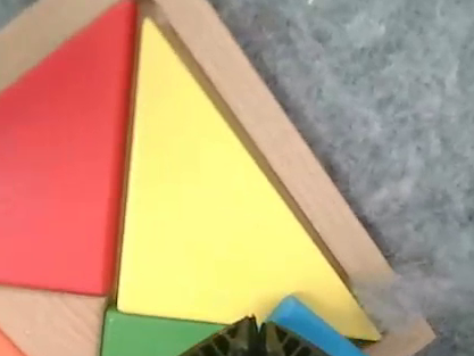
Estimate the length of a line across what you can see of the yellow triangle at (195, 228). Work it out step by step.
Actual span ≈ 4.5 cm
Opposite edges: (118, 285), (266, 176)
Apparent span = √((266 − 118)² + (285 − 176)²) = 184 px
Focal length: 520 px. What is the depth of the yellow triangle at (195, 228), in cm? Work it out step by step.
Depth = focal length × actual span / apparent span = 520 × 4.5 / 184 = 12.7 cm
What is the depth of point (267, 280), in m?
0.13
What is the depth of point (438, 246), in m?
0.14
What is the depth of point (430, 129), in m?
0.13
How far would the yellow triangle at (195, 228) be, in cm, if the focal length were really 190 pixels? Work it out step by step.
Depth = focal length × actual span / apparent span = 190 × 4.5 / 184 = 4.6 cm
